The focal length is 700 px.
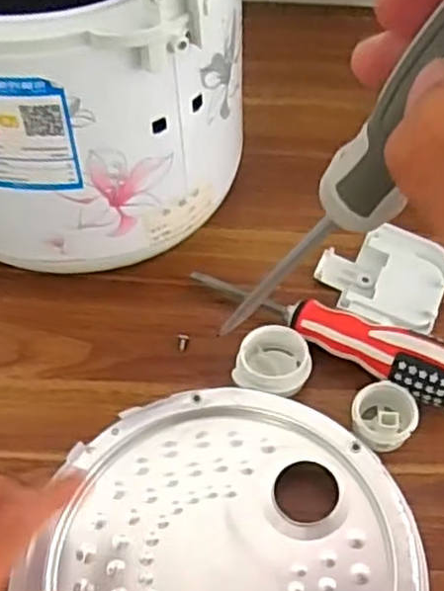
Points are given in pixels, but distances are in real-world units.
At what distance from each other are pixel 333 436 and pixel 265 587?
85 millimetres

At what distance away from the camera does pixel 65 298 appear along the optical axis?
1.459 feet

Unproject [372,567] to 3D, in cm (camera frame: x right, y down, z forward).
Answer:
(7.2, 13.1, 32.5)

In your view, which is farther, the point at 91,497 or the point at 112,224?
the point at 112,224

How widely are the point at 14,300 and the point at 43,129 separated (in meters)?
0.140

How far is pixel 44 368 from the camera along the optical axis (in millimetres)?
414

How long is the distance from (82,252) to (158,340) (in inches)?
2.65

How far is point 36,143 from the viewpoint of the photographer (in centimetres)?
34.5

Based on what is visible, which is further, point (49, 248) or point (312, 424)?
point (49, 248)

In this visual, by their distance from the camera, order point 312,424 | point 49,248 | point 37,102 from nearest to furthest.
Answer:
1. point 37,102
2. point 312,424
3. point 49,248

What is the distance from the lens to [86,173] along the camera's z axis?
0.362m

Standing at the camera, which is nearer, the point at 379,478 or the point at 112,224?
the point at 379,478

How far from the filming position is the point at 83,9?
1.025 feet

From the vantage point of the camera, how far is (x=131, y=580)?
32.8cm

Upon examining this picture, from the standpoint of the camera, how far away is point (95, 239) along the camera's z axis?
15.77 inches

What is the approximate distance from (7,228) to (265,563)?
22.5 cm

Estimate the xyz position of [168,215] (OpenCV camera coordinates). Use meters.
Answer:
(-0.030, -0.044, 0.408)

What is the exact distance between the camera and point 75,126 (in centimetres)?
34.0

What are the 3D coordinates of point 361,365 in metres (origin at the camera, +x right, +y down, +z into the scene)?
(0.078, 0.039, 0.389)

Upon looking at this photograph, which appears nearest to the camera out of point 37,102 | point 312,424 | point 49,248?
point 37,102

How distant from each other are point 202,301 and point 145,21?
17.9cm

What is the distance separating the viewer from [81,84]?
12.82 inches

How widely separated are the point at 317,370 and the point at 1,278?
0.208 meters
